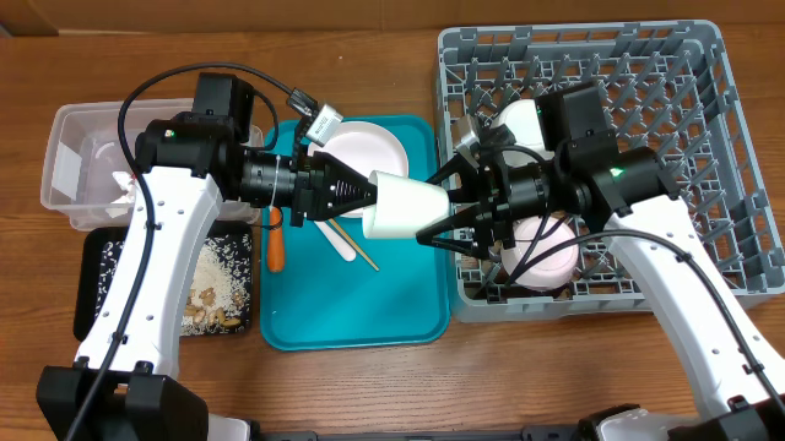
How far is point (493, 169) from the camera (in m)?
0.60
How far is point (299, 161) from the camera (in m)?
0.59
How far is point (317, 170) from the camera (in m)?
0.57
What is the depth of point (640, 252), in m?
0.47
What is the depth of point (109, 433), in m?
0.43
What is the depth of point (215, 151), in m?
0.50
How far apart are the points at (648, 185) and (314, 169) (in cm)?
31.4
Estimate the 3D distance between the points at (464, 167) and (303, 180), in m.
0.18
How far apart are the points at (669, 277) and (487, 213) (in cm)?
17.3
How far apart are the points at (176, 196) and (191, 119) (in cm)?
12.7
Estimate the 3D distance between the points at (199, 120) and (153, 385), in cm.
27.8
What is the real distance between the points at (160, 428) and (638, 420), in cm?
48.9
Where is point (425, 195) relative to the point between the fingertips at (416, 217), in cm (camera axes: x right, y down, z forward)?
1.1, -2.6, 2.4
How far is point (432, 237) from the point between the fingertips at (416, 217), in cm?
4.4
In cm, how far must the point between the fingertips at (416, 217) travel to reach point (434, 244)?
4.4
